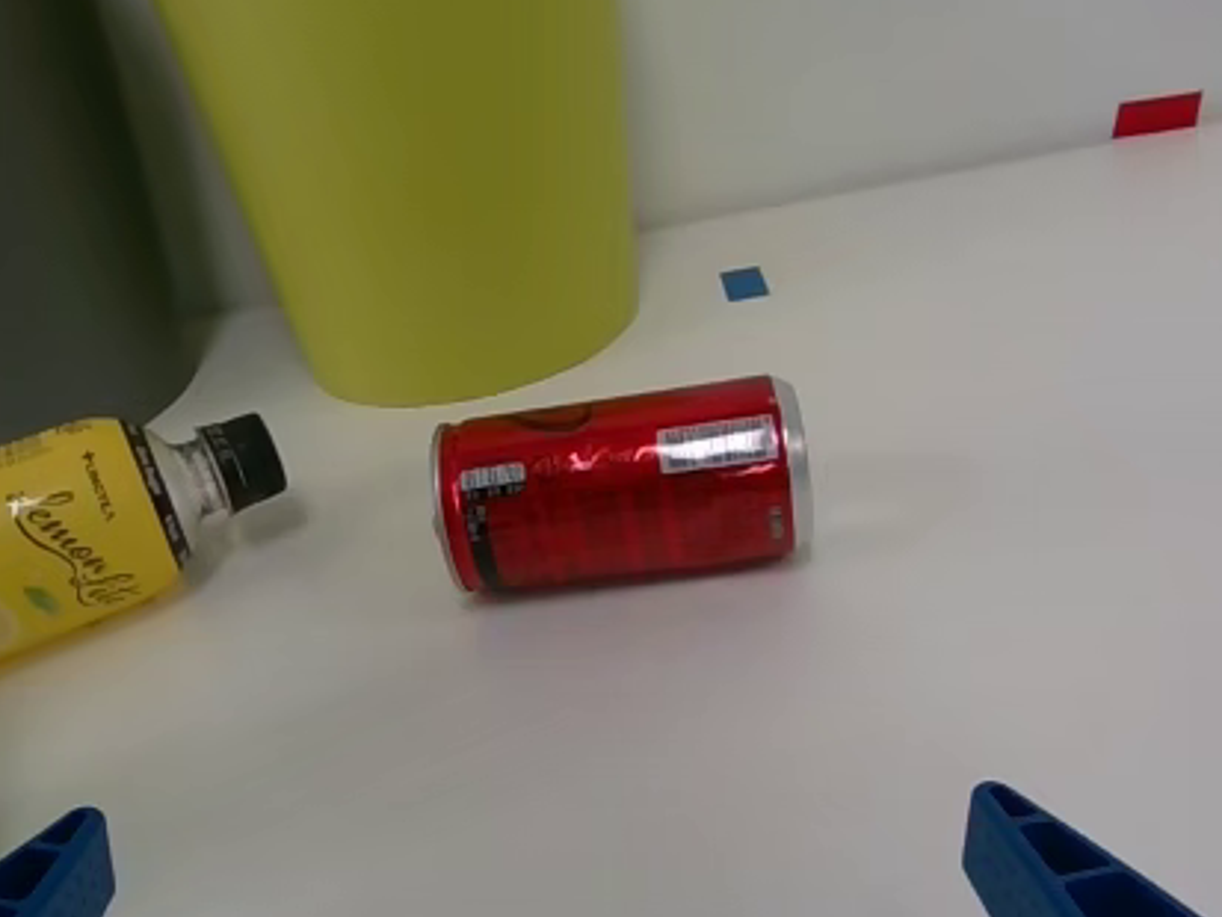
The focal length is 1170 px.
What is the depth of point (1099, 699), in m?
0.274
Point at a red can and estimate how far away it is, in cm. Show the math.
Location: (720, 474)
Edge pixels: (437, 515), (806, 462)
Apparent size = sqrt((806 - 437)^2 + (515 - 462)^2) = 373 px
Physical size: about 10.4 cm
Depth = focal length * physical size / apparent size = 1170 * 10.4 / 373 = 32.6 cm
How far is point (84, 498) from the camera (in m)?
0.358
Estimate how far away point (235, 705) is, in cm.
33.7
